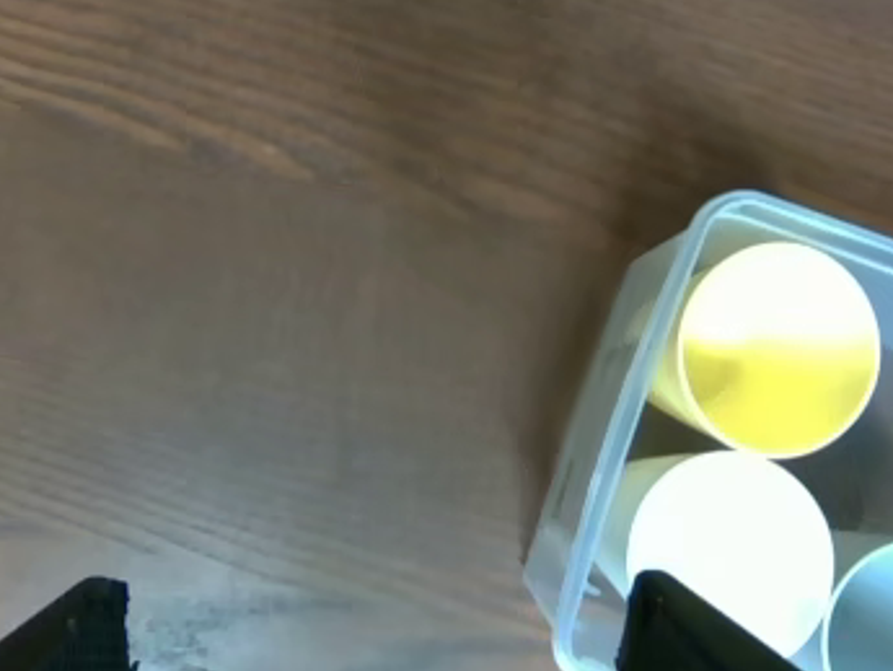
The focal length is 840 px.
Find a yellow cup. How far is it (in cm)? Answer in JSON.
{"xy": [770, 366], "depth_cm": 32.7}
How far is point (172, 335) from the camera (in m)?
0.38
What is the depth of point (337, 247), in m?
0.39
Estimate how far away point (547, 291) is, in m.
0.39
